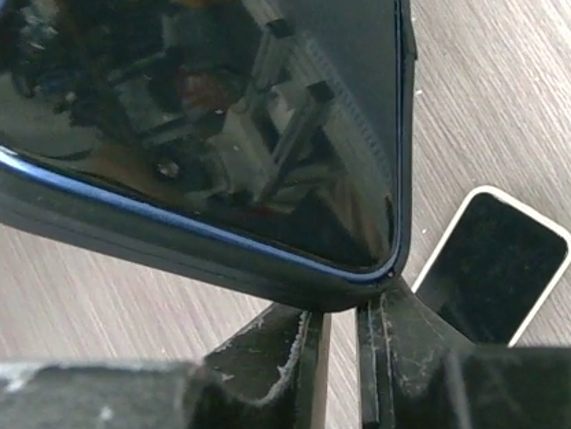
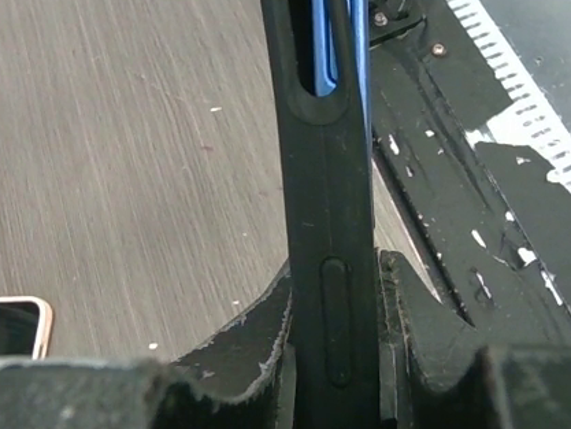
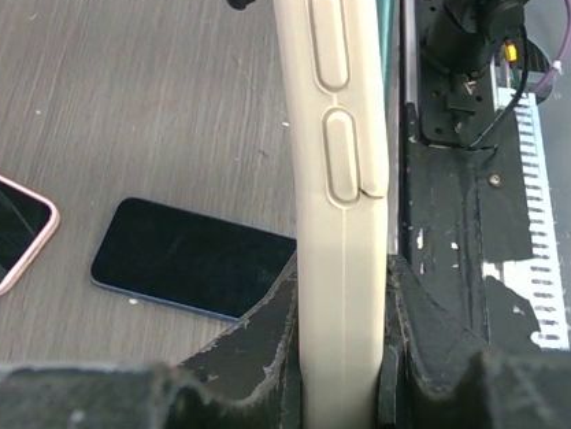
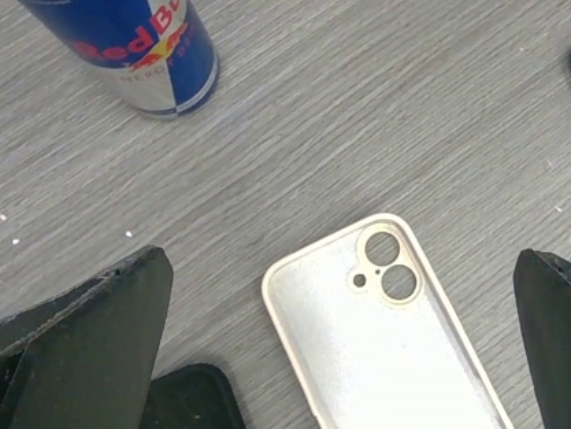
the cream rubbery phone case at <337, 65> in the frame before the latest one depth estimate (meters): 0.079
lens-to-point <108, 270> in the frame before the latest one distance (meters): 0.434
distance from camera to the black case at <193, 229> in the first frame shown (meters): 0.088
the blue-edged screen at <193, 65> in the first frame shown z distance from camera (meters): 0.099
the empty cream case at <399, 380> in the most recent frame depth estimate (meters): 0.270
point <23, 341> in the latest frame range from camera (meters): 0.093
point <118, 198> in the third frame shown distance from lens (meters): 0.464
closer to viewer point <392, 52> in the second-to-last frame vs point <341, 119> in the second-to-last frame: point <341, 119> in the second-to-last frame
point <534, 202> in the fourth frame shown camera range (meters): 0.277
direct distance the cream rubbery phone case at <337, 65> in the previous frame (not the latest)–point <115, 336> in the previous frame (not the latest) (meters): 0.379
